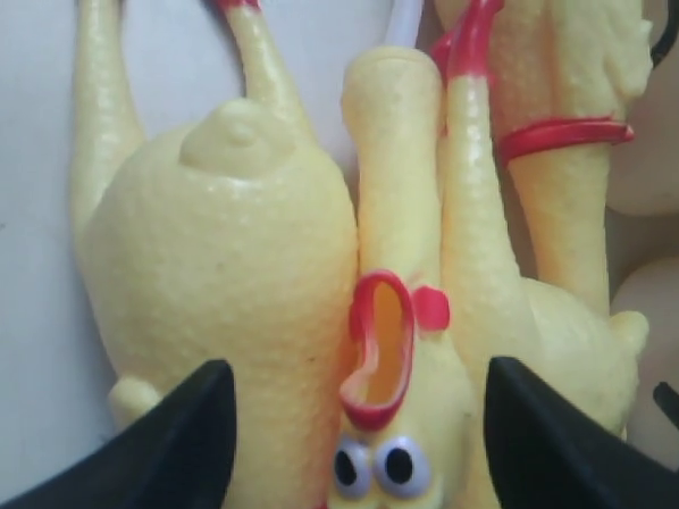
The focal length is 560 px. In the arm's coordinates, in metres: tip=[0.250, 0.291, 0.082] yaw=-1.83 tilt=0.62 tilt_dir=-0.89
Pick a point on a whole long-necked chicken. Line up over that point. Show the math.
Whole long-necked chicken: pixel (223, 249)
Going straight down, the gripper lands at: (358, 398)
Offset right in the picture ≈ -0.026 m
Offset up in the picture ≈ 0.032 m
Picture right, in the arm's axes = (cos(yaw), sin(yaw)) = (cos(-1.83), sin(-1.83)) = (-0.256, -0.967)
Picture up, in the arm's axes = (-sin(yaw), cos(yaw)) = (0.967, -0.256)
Move = offset right × picture right + offset up × picture up = -0.026 × (-0.256, -0.967) + 0.032 × (0.967, -0.256) = (0.038, 0.017) m
Target = tip + move = (0.250, 0.291) + (0.038, 0.017) = (0.288, 0.308) m
Distance to move = √(0.038² + 0.017²) = 0.042 m
Lined up to begin with (within 0.02 m)? 0.042 ≥ 0.02, so no
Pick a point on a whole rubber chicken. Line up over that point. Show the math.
Whole rubber chicken: pixel (216, 224)
Going straight down, the gripper lands at: (358, 398)
Offset right in the picture ≈ -0.029 m
Offset up in the picture ≈ 0.038 m
Picture right, in the arm's axes = (cos(yaw), sin(yaw)) = (cos(-1.83), sin(-1.83)) = (-0.256, -0.967)
Picture up, in the arm's axes = (-sin(yaw), cos(yaw)) = (0.967, -0.256)
Move = offset right × picture right + offset up × picture up = -0.029 × (-0.256, -0.967) + 0.038 × (0.967, -0.256) = (0.044, 0.018) m
Target = tip + move = (0.250, 0.291) + (0.044, 0.018) = (0.294, 0.309) m
Distance to move = √(0.044² + 0.018²) = 0.048 m
Lined up to begin with (within 0.02 m)? 0.048 ≥ 0.02, so no
